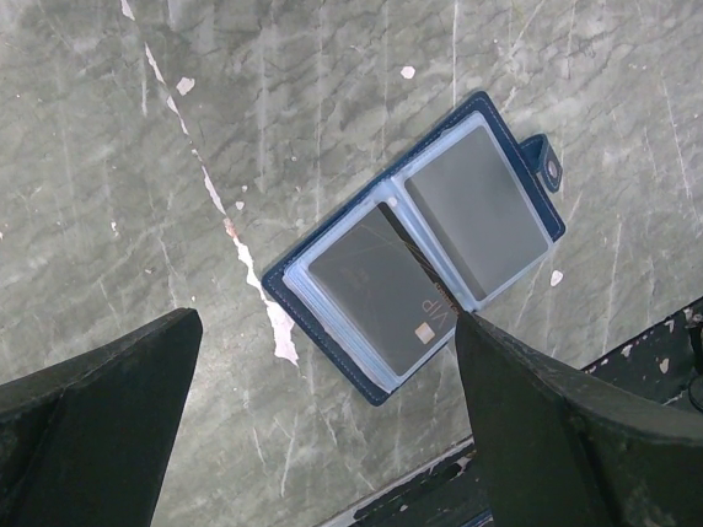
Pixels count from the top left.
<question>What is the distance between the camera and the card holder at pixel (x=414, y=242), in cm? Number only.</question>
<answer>26.1</answer>
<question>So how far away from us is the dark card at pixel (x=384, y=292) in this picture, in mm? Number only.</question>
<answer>260</answer>
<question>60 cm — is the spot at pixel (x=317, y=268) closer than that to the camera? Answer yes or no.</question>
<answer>yes</answer>
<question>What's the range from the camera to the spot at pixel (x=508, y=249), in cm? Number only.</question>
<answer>27.8</answer>
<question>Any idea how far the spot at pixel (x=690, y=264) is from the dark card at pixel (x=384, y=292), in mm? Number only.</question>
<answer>241</answer>
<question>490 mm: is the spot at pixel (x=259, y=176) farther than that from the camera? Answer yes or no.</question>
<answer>no</answer>
